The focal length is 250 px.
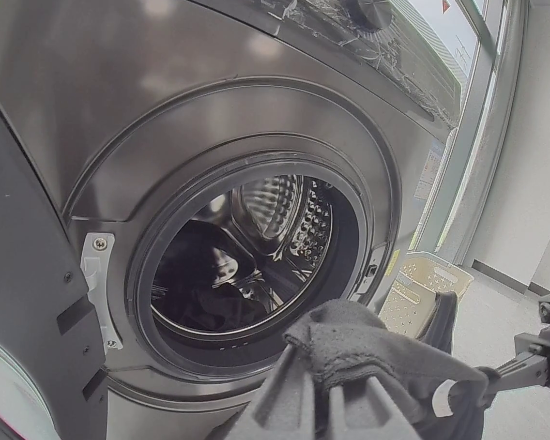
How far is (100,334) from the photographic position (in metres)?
0.171

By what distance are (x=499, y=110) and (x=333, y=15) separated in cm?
231.4

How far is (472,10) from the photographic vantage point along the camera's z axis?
109.7cm

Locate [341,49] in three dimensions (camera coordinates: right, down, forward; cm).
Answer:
(5.9, -16.3, 20.2)

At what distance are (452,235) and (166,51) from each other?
2314 mm

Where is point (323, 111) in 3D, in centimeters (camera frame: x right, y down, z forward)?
(4.7, -11.0, 23.7)

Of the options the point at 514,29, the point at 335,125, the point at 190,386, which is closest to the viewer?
the point at 335,125

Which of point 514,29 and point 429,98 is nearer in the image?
point 429,98

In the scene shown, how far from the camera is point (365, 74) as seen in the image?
228 mm

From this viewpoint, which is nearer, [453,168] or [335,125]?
[335,125]

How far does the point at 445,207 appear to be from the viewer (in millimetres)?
1775

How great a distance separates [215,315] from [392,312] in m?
0.584

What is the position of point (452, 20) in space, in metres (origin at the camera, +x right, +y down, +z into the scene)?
(1.152, -1.346, 1.111)

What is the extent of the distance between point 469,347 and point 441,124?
3.711 feet

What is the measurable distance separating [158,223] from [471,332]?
4.884 ft

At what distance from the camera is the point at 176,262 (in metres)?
0.565

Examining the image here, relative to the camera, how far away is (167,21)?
0.453 ft

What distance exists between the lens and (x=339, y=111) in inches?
9.58

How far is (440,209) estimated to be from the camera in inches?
70.25

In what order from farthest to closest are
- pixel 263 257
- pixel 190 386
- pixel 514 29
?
pixel 514 29, pixel 263 257, pixel 190 386

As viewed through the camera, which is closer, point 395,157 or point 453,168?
point 395,157

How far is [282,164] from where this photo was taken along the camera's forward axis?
0.776 ft

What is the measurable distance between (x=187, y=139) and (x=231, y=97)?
48 mm
